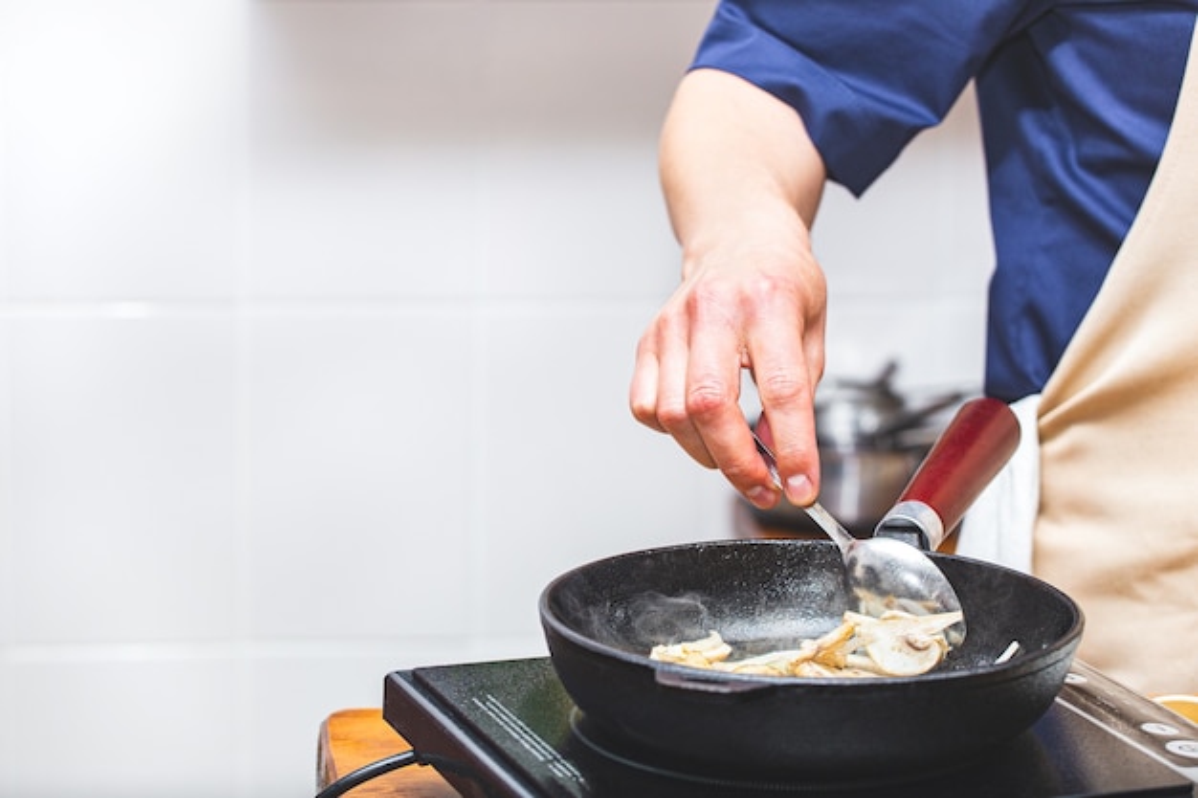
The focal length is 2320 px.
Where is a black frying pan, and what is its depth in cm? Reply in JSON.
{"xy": [797, 707], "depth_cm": 101.1}
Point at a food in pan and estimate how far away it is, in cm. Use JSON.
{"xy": [833, 649], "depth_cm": 116.2}
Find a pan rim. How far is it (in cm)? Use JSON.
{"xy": [856, 684], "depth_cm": 100.3}
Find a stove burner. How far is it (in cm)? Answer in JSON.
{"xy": [720, 775], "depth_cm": 105.0}
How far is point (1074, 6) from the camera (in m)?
1.493
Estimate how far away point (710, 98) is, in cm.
153.6
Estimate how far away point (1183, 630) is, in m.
1.403
